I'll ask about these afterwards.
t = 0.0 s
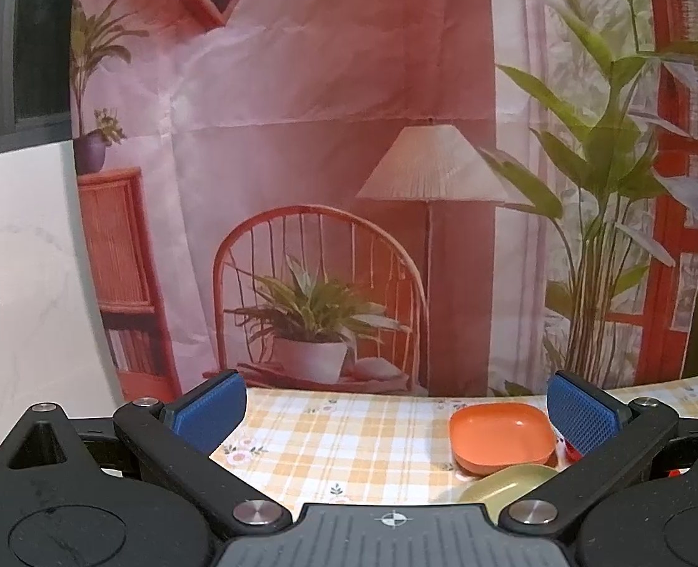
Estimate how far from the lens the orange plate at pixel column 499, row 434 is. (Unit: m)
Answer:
0.619
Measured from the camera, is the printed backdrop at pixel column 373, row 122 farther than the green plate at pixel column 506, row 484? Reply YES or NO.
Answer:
YES
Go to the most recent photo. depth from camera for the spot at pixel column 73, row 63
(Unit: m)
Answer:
0.760
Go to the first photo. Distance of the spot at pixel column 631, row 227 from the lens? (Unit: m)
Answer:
0.642
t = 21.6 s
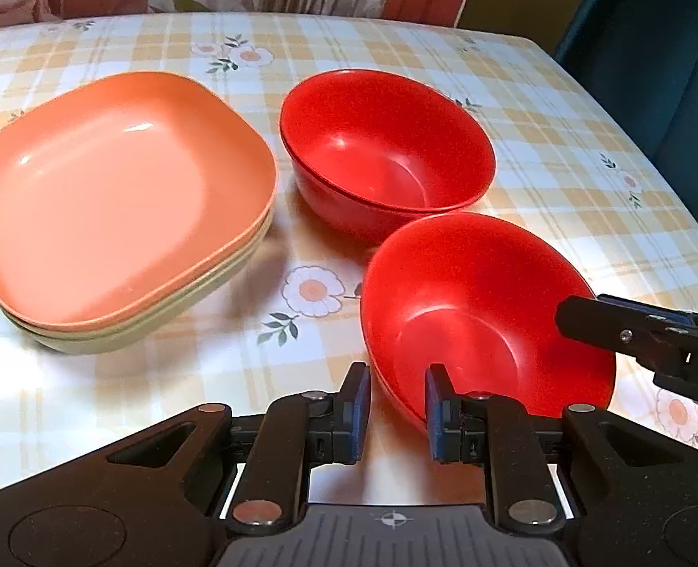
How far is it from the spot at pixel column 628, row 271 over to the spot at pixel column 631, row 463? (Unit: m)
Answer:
0.246
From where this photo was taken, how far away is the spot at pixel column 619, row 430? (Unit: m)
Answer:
0.075
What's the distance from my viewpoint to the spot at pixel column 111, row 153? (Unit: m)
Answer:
0.226
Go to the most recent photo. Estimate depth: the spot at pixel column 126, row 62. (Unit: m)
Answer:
0.296
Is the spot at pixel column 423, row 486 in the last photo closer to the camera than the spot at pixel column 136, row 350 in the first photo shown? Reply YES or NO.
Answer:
YES
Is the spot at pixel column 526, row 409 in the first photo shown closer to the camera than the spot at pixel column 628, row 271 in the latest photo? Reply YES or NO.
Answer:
NO
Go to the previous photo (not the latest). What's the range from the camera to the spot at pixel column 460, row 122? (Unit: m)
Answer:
0.659
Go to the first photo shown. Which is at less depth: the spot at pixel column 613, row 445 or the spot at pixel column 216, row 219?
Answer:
spot at pixel column 613, row 445
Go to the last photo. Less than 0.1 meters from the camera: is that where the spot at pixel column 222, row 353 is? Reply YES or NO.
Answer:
NO
